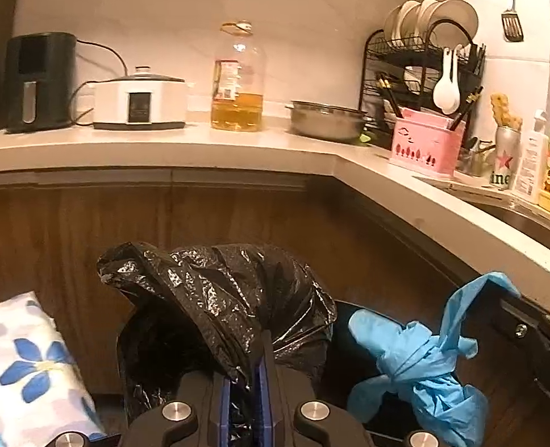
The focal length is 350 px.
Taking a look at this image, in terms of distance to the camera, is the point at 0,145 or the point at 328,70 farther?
the point at 328,70

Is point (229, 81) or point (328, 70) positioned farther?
point (328, 70)

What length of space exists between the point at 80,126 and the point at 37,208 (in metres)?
0.432

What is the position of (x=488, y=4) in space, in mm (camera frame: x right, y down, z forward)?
(731, -752, 848)

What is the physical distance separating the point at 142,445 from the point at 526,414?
0.403 meters

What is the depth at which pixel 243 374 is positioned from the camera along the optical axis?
0.092 m

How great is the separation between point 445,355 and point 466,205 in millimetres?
395

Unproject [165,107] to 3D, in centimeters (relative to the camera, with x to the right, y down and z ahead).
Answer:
(-28.5, -31.3, 86.8)

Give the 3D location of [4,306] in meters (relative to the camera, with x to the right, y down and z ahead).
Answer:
(-0.368, 0.105, 0.365)

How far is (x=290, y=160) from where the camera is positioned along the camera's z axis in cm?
72.0

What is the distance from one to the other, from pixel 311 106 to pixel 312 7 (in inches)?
18.09

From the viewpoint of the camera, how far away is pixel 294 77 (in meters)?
1.227

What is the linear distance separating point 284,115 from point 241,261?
1204mm

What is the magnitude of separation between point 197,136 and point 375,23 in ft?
3.141

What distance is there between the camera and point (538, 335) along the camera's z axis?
95 millimetres

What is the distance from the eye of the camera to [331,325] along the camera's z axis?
5.48 inches

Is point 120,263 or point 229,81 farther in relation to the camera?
point 229,81

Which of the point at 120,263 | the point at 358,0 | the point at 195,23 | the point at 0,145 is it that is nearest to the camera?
the point at 120,263

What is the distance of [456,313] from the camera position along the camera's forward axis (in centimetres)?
14.6

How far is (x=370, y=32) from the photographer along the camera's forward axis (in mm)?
1225

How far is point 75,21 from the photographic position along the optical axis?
936 mm

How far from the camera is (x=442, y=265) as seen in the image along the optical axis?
17.70 inches

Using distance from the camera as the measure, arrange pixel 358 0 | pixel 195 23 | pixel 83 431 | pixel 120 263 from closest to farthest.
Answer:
pixel 120 263, pixel 83 431, pixel 195 23, pixel 358 0
